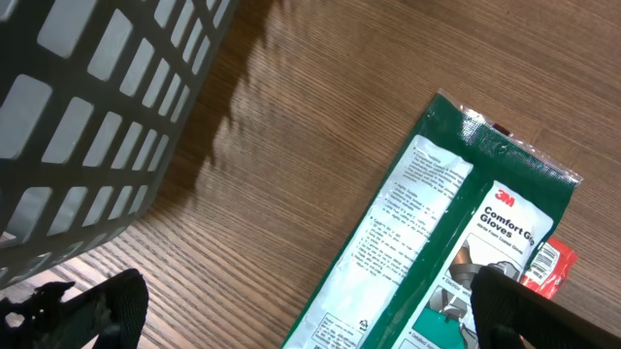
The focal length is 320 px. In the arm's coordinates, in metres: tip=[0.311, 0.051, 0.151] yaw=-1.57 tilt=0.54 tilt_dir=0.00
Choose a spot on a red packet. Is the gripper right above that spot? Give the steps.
Red packet: at (555, 260)
Where the gripper would land: (309, 234)
Error right in the picture ≈ 0.198 m
Error up in the picture ≈ -0.018 m
Picture right, in the arm's axes = (cos(yaw), sin(yaw)) = (cos(-1.57), sin(-1.57)) = (0.001, -1.000)
Picture up, in the arm's axes = (-sin(yaw), cos(yaw)) = (1.000, 0.001)
Move = error right · picture right + error up · picture up = 0.198 · (0.001, -1.000) + (-0.018) · (1.000, 0.001) = (-0.018, -0.198) m
Target = tip + move = (0.311, 0.051) + (-0.018, -0.198) = (0.293, -0.147) m
Distance to move = √((-0.018)² + (-0.198)²) = 0.199 m
Lined up (within 0.02 m)? 0.199 ≥ 0.02, so no
